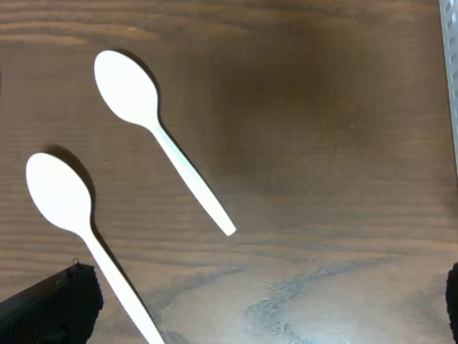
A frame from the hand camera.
Q: What lateral offset do the fingertips have to make up to be aligned with the white spoon at [125, 85]? Reply in plain English.
A: Looks like 112 mm left.
Q: What is the forward (approach-axis) distance from the jaw tips to the white spoon at [125, 85]? Reply in plain English.
A: About 215 mm.
